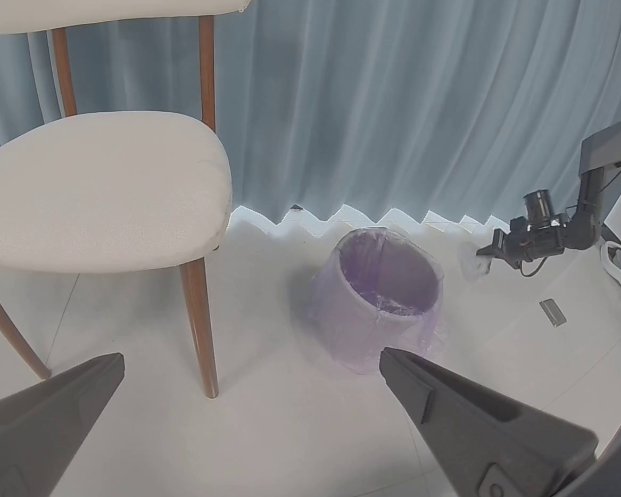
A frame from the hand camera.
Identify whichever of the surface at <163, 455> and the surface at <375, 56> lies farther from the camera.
surface at <375, 56>

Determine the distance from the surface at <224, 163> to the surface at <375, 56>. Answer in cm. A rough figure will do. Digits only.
50

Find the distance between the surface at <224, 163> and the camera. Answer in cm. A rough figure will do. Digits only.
32

